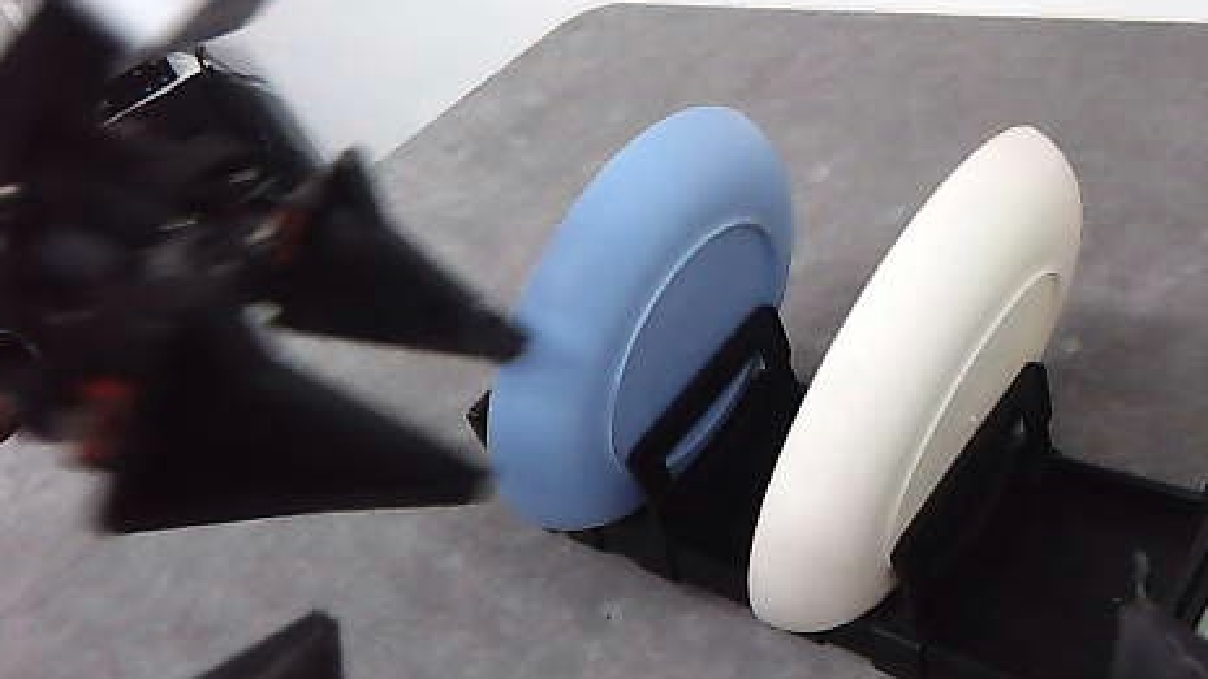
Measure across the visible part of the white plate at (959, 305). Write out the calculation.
True span ≈ 18.8 cm
Endpoints: (760, 618), (1060, 155)
Span in the image = sqrt((1060 - 760)^2 + (618 - 155)^2) = 552 px
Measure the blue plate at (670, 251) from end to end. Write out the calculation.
True span ≈ 18.6 cm
Endpoints: (505, 500), (759, 131)
Span in the image = sqrt((759 - 505)^2 + (500 - 131)^2) = 448 px
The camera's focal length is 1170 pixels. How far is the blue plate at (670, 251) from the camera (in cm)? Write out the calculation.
Distance = focal length * true span / span in the image = 1170 * 18.6 / 448 = 48.6 cm
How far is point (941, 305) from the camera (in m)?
0.354
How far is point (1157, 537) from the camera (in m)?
0.466
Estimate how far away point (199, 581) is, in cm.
65.2
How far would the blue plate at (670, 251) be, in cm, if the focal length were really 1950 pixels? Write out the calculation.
Distance = focal length * true span / span in the image = 1950 * 18.6 / 448 = 81.0 cm
